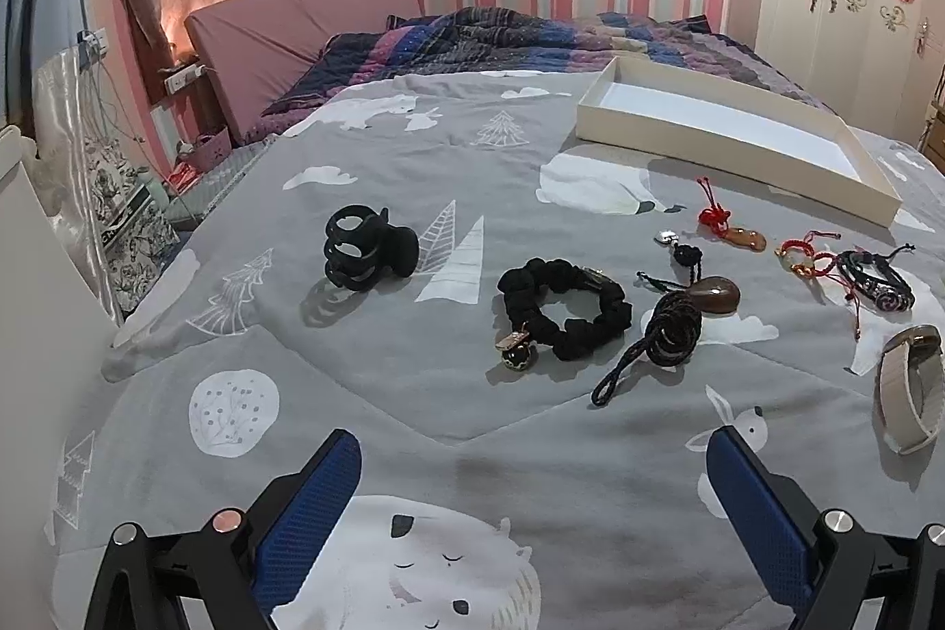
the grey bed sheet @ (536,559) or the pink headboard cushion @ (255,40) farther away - The pink headboard cushion.
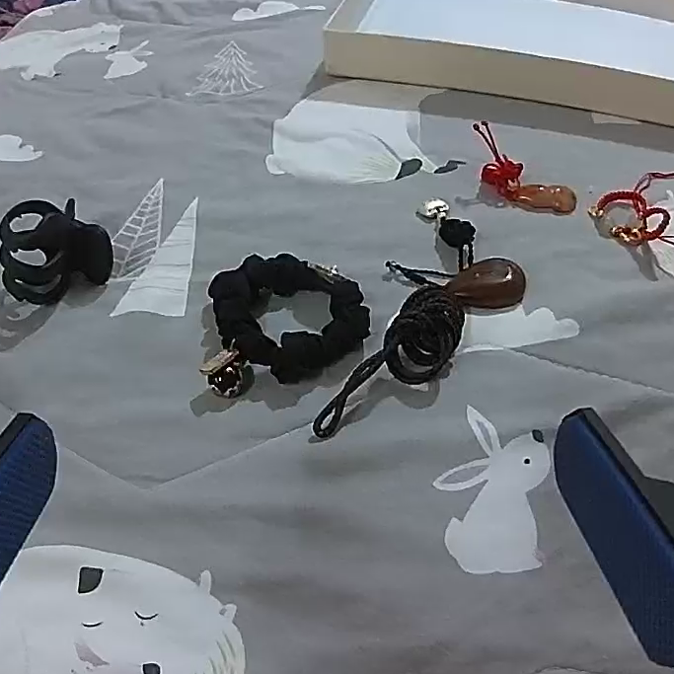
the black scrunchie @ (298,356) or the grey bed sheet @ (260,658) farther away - The black scrunchie.
